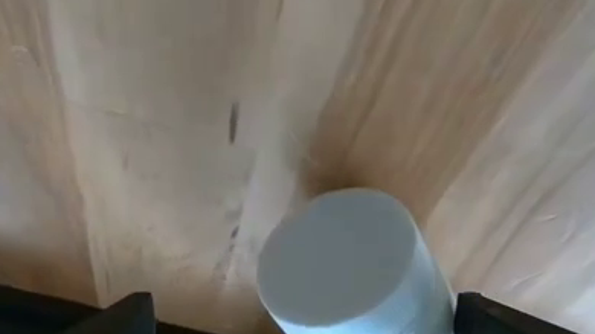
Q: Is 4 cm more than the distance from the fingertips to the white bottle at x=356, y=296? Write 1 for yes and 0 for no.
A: 1
